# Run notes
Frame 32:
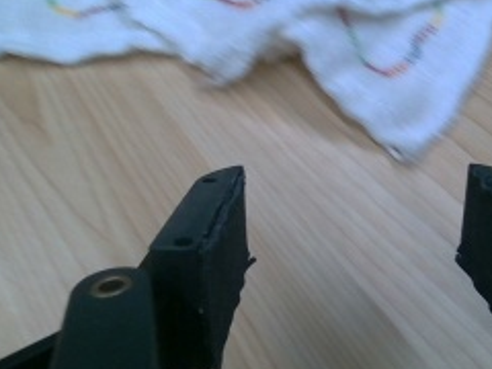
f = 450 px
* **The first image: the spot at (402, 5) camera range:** 19.0 cm
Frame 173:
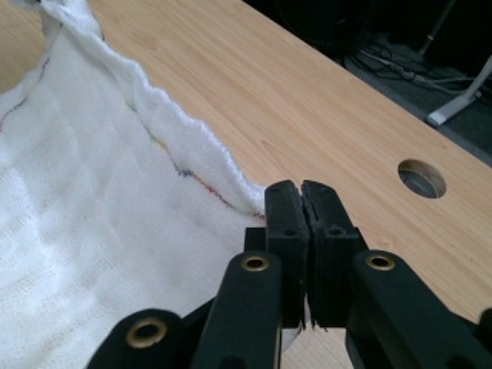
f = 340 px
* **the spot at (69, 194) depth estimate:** 21.4 cm
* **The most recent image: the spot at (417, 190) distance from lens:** 30.3 cm
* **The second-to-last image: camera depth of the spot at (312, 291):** 13.2 cm
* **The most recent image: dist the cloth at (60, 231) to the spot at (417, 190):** 29.0 cm
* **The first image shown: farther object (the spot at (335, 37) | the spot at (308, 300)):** the spot at (335, 37)
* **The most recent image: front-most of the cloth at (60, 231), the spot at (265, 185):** the cloth at (60, 231)
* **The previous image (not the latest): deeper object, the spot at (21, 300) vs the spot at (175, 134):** the spot at (175, 134)
